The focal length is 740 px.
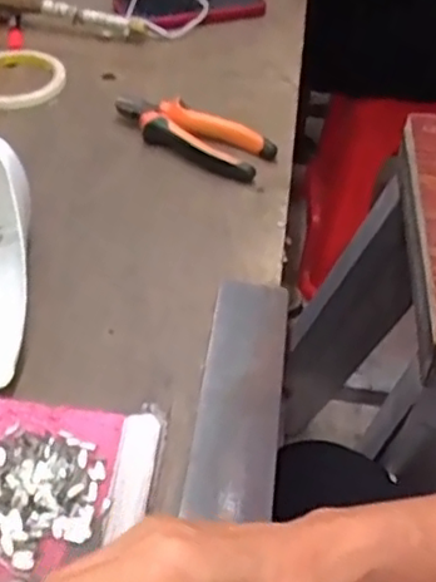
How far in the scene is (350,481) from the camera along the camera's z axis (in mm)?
662

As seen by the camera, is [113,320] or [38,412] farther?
[113,320]

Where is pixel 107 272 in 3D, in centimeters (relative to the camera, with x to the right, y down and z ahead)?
(-7.9, -1.3, 52.6)

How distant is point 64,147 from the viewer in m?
0.64

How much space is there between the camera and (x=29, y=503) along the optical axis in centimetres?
39.4

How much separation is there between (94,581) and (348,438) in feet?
3.24

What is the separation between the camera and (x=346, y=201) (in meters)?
1.38

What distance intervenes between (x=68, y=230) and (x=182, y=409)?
17.9 cm

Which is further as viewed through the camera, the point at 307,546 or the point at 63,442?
the point at 63,442

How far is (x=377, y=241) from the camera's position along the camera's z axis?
0.85 m

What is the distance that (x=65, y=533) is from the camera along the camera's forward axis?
0.39m

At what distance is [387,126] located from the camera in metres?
1.24

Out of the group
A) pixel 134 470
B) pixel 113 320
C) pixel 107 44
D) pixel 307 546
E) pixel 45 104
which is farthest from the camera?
pixel 107 44

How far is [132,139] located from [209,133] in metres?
0.07

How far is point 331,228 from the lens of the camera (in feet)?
4.67

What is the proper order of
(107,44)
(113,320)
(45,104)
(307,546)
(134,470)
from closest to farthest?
(307,546), (134,470), (113,320), (45,104), (107,44)

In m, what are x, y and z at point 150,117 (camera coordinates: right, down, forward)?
(-0.059, -0.152, 0.635)

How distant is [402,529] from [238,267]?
245 millimetres

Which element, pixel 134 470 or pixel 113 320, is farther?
pixel 113 320

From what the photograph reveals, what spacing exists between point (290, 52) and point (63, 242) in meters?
0.36

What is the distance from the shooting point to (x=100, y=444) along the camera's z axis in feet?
1.39

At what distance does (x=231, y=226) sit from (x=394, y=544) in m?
0.29

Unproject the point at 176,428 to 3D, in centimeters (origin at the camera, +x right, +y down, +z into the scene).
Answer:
(-2.5, 8.0, 44.4)
